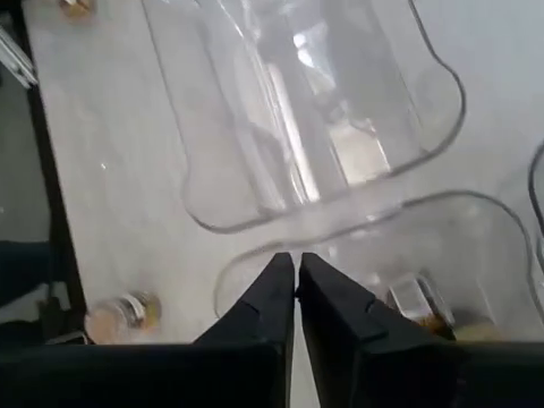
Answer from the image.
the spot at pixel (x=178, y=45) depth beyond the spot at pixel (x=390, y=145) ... 0.068 m
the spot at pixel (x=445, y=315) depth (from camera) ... 0.261 m
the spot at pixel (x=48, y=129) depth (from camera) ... 0.417 m
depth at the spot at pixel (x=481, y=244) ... 0.274 m
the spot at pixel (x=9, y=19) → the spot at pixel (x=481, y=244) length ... 0.562 m
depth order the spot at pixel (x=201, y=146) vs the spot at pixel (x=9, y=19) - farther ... The spot at pixel (x=9, y=19)
